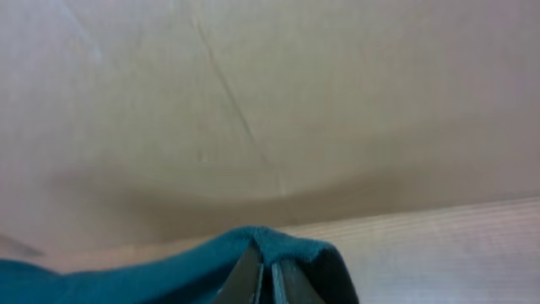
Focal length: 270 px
Input: What's the depth to the point at x=291, y=280? Answer in centimeters.
Output: 6.2 cm.
Input: What's the distance to the point at x=31, y=66 from the camera position? Answer in centimeters.
Output: 37.6 cm.
Input: Need depth of the point at x=173, y=147 from the camera. Answer in centimeters.
Output: 45.0 cm.
Input: Find the real distance, not the image one, between the point at x=31, y=66 and the point at x=291, y=280. Answer in centimeters.
Output: 48.1 cm.
Input: What's the z-distance of the point at x=281, y=187 from the camera? Answer in centimeters.
Output: 48.3 cm.
Input: Can you tell if the point at x=46, y=227 is closer to the camera than the point at x=332, y=211? True or false?
Output: False.
